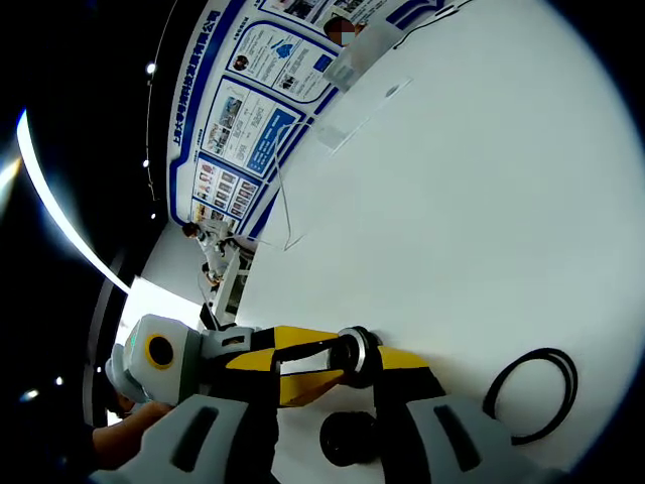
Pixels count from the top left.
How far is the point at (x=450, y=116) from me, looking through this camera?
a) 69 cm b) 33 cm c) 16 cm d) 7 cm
c

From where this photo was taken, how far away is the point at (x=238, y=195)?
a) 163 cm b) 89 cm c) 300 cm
c

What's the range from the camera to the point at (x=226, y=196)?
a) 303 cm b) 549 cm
a

